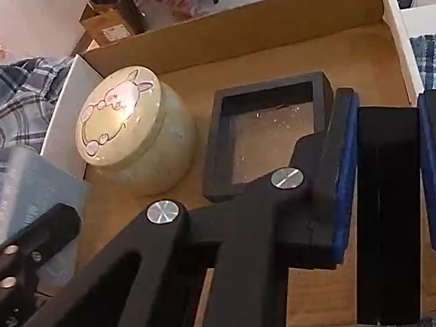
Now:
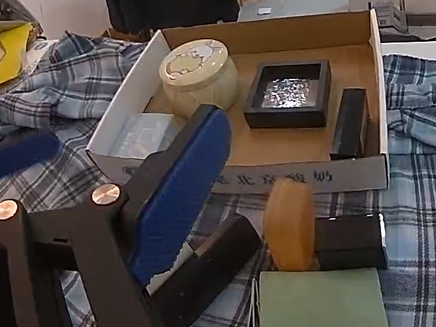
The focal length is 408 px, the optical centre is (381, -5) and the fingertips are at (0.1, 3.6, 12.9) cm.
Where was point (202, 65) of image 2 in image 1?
[126, 126]
